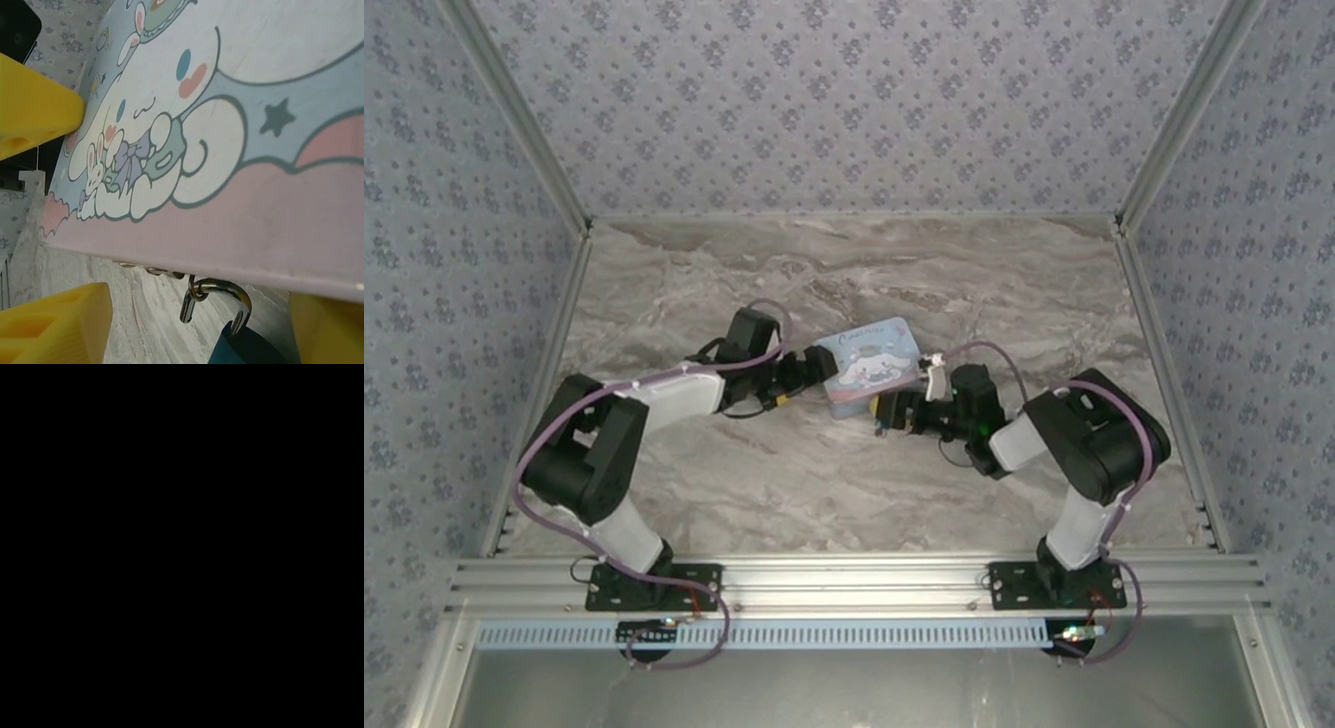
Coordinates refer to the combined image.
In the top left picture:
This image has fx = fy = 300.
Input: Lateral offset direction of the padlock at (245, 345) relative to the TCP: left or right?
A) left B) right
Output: B) right
